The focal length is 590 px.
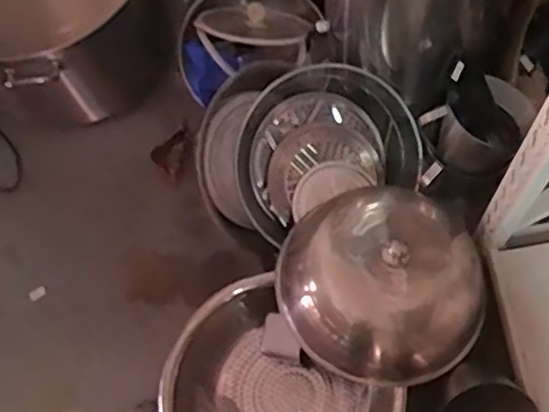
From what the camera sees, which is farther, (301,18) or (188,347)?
(301,18)

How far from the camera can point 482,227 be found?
1418 mm

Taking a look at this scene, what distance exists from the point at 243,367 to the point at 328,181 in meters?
0.528

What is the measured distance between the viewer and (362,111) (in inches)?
65.28

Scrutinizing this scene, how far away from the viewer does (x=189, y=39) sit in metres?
1.681

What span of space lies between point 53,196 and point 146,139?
0.297 meters

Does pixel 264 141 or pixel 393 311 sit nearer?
pixel 393 311

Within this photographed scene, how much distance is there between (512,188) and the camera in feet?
3.939

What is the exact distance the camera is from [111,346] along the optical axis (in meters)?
1.644

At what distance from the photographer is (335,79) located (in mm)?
1624

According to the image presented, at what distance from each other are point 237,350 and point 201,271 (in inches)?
10.74

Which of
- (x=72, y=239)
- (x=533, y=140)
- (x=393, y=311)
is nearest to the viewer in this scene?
(x=533, y=140)

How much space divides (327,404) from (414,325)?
332 mm

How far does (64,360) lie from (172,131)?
679mm

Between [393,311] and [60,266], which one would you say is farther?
[60,266]

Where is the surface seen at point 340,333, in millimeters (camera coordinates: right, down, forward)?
(158, 307, 1392)

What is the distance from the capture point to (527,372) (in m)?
1.341

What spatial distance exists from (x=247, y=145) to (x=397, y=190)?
1.307ft

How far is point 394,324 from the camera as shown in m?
1.344

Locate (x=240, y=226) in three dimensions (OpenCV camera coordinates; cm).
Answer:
(-8.3, 6.1, 165.7)

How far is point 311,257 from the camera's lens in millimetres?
1425

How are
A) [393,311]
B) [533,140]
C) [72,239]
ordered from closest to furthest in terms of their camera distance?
[533,140] → [393,311] → [72,239]

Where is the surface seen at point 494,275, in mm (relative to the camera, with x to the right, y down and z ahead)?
(558, 173, 1430)
